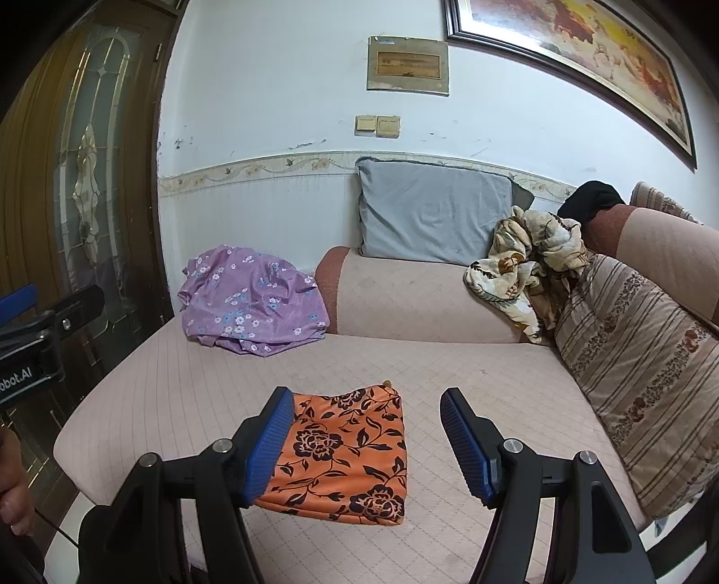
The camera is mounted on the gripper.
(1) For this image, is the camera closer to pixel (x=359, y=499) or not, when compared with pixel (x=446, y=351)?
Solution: yes
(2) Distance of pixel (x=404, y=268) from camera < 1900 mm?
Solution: yes
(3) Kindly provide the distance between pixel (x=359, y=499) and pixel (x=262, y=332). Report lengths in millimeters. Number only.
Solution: 545
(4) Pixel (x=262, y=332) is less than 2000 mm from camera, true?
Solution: yes
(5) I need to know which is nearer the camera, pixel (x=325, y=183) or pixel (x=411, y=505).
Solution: pixel (x=411, y=505)
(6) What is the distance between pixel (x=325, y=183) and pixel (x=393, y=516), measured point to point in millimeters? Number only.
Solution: 1057
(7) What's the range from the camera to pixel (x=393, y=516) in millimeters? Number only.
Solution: 289
